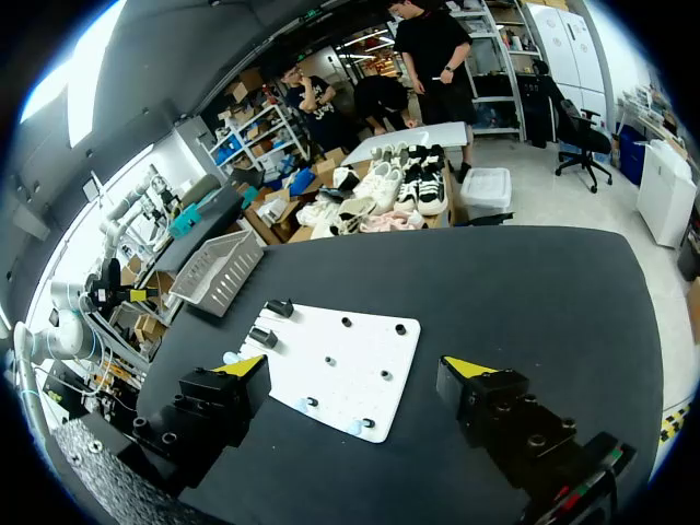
Question: For this image, determine the depth of the point at x=254, y=182. Use metres. Just the number.
Answer: 3.45

Question: Could you estimate how far the point at x=475, y=150 is from the camera, in metres? Just the number.
Answer: 2.10

Question: In this image, is the point at x=289, y=139 over 2 m away from the camera? True or false?
Answer: true

